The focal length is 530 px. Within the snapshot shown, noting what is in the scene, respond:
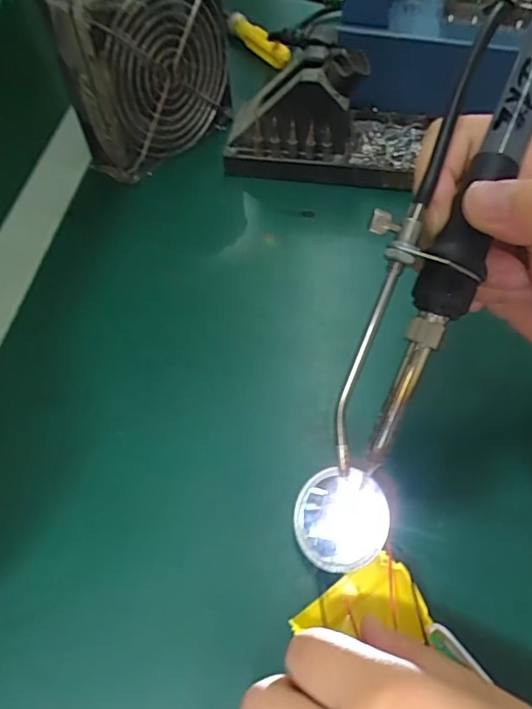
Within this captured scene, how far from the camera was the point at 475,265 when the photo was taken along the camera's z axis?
167 mm

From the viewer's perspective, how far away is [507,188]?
162 mm

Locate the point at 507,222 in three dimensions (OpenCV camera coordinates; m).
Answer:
(0.074, -0.040, 0.160)

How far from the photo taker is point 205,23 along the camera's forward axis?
0.383 metres

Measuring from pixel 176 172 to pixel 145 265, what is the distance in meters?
0.080

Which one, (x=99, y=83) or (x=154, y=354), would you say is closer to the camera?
(x=99, y=83)

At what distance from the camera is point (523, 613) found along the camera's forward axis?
0.744 ft

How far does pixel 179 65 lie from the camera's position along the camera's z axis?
38.7 cm

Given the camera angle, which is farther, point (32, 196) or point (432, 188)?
point (32, 196)

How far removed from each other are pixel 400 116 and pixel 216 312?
22.0 centimetres

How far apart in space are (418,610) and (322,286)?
29.3 cm

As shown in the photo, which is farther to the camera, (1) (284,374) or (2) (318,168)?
(1) (284,374)

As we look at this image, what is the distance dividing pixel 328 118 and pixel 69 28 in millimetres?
170

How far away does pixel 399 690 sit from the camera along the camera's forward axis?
13.6 centimetres

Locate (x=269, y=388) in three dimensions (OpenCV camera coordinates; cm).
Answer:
(0.4, 3.3, 49.8)

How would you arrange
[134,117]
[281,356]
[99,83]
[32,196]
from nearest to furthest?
[99,83]
[134,117]
[32,196]
[281,356]

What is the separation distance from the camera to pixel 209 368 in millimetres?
487

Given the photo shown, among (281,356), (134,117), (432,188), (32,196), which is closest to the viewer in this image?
(432,188)

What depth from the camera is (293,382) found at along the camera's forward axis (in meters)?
0.498

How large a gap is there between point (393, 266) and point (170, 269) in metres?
0.309

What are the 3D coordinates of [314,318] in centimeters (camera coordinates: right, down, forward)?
(4.4, -3.2, 47.2)

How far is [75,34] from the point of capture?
12.71 inches

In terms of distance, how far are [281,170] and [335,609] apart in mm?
307
